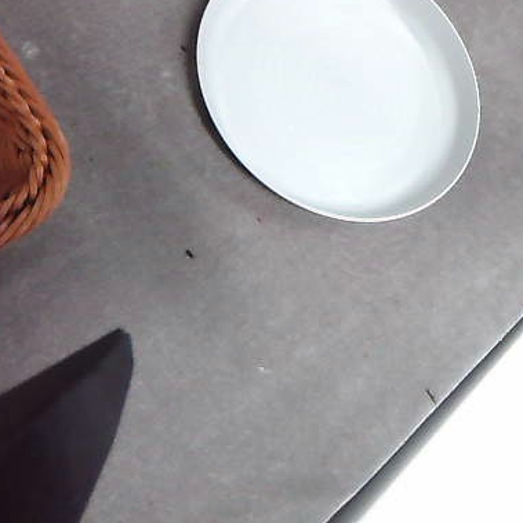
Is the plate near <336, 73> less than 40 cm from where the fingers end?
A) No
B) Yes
B)
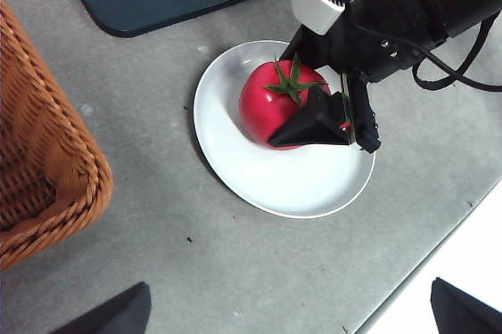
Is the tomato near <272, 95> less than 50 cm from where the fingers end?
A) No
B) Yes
B)
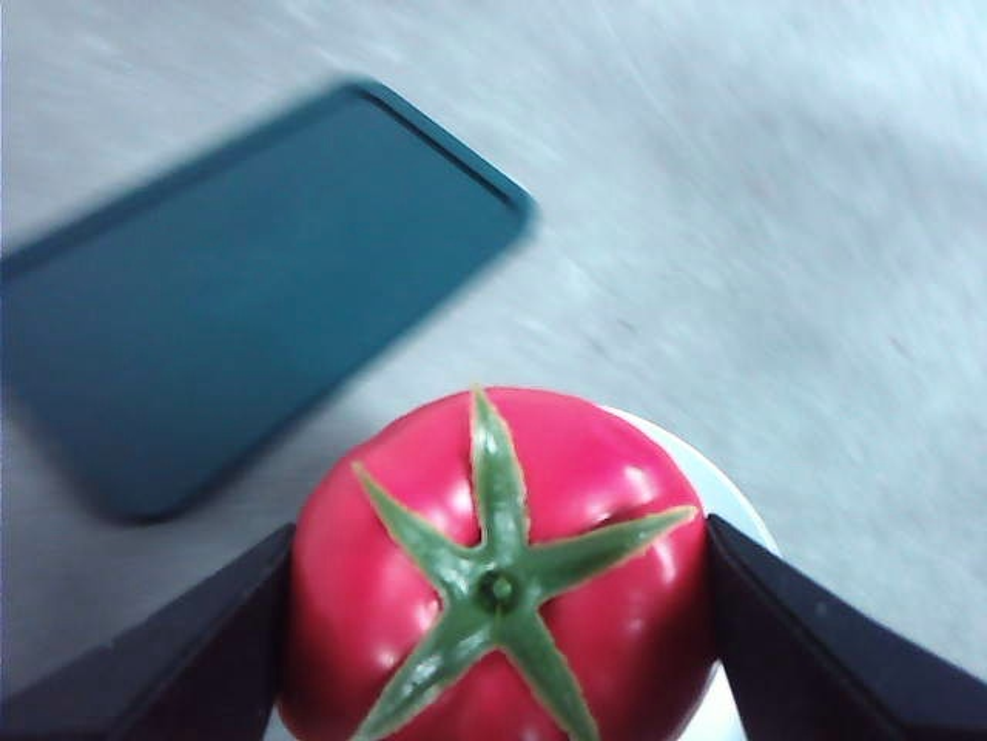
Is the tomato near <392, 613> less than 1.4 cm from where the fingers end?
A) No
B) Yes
A)
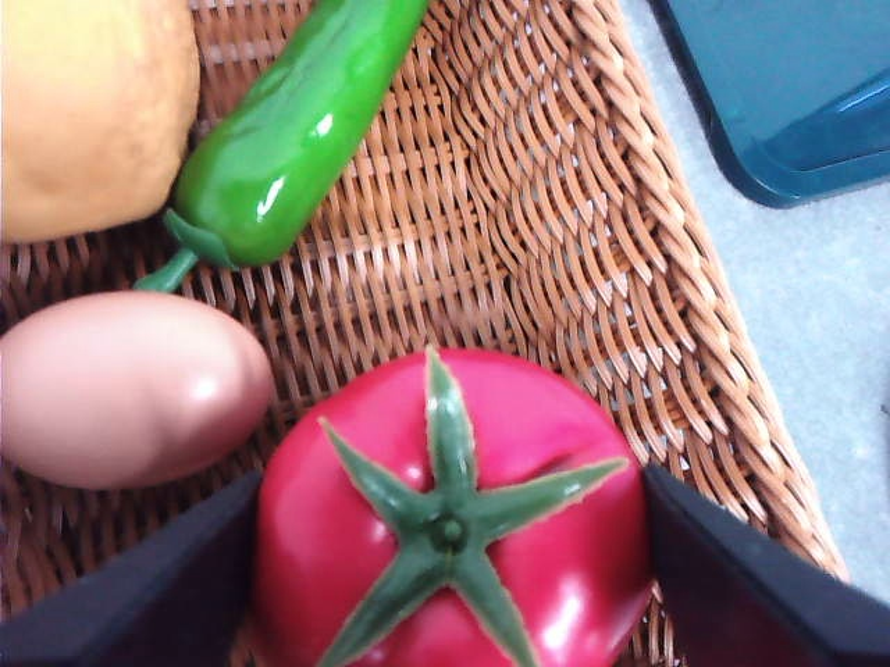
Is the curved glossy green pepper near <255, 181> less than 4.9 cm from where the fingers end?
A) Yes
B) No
B)
